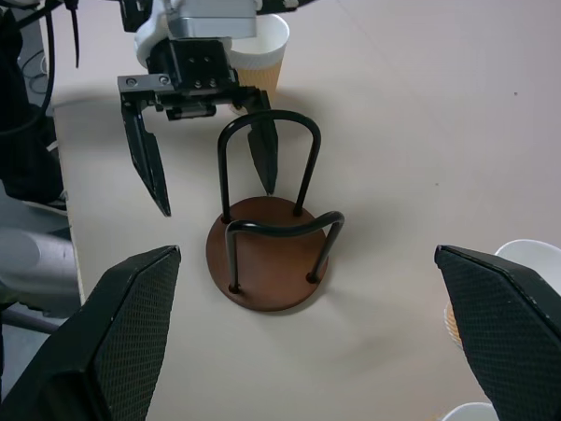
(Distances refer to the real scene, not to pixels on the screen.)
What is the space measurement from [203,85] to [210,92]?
0.035ft

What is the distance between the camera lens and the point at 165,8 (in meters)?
0.203

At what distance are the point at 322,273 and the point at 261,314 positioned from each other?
58 millimetres

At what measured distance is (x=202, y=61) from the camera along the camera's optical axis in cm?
23.4

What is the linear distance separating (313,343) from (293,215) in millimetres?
108

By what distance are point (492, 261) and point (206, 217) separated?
267 mm

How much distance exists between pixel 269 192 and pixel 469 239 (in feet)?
0.651

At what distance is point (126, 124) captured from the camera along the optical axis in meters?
0.228

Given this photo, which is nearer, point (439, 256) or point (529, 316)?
point (529, 316)

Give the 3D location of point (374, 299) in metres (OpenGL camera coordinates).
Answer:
(0.077, -0.073, -0.304)

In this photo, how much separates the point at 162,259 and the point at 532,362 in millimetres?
79

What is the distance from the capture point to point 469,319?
0.089 metres

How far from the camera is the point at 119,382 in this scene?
64 millimetres

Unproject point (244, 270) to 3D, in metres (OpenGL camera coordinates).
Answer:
(-0.030, -0.049, -0.299)

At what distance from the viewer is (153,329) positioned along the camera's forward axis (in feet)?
0.266

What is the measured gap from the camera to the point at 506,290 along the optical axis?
7.5 centimetres

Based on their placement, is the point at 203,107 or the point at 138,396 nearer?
the point at 138,396

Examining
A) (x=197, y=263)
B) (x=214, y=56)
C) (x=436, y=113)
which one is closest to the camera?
(x=214, y=56)

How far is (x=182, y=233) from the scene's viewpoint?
1.040 feet

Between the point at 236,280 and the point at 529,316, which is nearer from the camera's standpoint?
the point at 529,316

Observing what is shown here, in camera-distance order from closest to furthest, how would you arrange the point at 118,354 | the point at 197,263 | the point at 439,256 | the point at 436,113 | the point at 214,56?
the point at 118,354, the point at 439,256, the point at 214,56, the point at 197,263, the point at 436,113

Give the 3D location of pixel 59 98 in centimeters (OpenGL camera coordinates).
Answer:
(-23.6, 12.0, -38.5)

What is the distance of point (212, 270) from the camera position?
299 millimetres
